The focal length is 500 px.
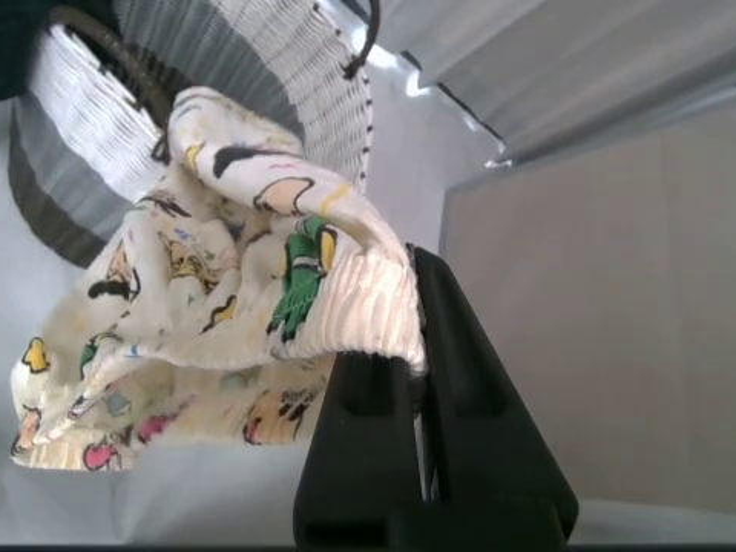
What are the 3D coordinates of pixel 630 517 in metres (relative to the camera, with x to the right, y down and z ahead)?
(0.426, 0.391, 0.802)

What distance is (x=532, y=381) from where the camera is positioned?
3.353ft

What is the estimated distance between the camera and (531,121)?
154.5cm

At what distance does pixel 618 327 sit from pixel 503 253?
340 mm

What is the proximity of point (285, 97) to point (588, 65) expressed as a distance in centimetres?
98.7

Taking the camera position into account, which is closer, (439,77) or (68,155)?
(68,155)

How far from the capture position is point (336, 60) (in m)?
0.651

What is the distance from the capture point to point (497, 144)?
1.636m

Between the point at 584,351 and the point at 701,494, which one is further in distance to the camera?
the point at 584,351

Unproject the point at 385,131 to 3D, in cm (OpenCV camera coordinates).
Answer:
(4.7, -39.0, 134.2)

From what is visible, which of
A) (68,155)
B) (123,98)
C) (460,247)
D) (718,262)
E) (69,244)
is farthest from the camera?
(460,247)

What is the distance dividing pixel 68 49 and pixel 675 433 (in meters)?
0.959

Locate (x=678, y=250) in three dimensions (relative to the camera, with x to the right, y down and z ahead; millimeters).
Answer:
(576, -47, 924)

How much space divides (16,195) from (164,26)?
33.9cm

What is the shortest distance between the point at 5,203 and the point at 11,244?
66 mm

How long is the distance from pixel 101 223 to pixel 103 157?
0.479ft

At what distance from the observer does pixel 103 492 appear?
0.754 metres

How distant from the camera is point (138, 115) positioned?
1.426 ft

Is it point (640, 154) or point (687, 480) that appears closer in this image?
point (687, 480)

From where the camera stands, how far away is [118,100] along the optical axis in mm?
429

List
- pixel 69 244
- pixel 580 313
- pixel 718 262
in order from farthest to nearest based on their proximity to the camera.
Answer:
pixel 580 313
pixel 718 262
pixel 69 244

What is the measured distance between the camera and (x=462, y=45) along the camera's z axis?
4.367 ft

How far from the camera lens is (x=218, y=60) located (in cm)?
75.1
